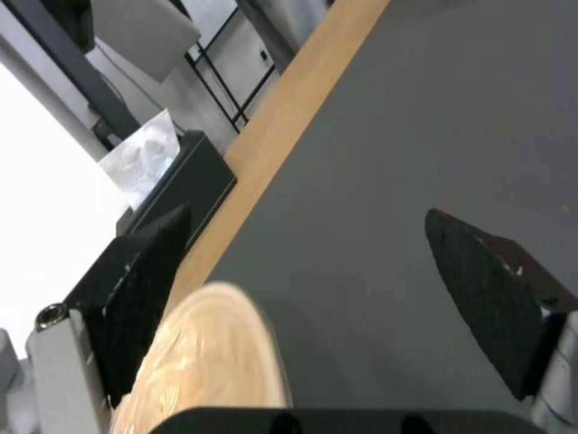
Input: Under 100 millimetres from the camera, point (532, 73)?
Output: No
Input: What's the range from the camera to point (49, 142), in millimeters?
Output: ~521 millimetres
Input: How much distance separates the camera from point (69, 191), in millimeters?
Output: ~546 millimetres
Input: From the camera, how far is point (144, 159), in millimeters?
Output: ~492 millimetres
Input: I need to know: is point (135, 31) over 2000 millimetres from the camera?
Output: No
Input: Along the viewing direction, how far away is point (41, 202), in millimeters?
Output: ~527 millimetres
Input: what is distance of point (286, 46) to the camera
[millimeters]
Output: ~1222 millimetres
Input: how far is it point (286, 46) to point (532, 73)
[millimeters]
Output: ~1073 millimetres
